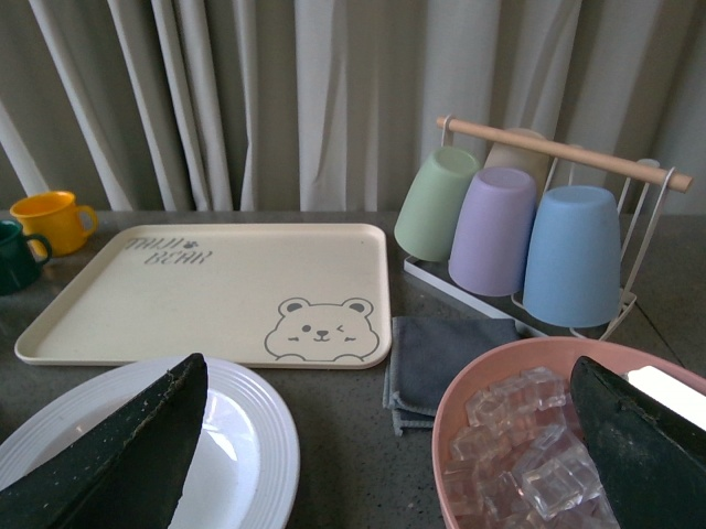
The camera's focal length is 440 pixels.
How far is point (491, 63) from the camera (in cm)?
53.0
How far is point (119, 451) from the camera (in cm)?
6.8
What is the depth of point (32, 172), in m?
0.67
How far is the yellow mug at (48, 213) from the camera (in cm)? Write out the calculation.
Actual size ≈ 9.7 cm
Endpoints: (27, 197), (85, 240)
Size in the image = √((85 - 27)² + (240 - 197)²) = 72 px
Depth = focal length × actual size / size in the image = 440 × 9.7 / 72 = 59.3 cm
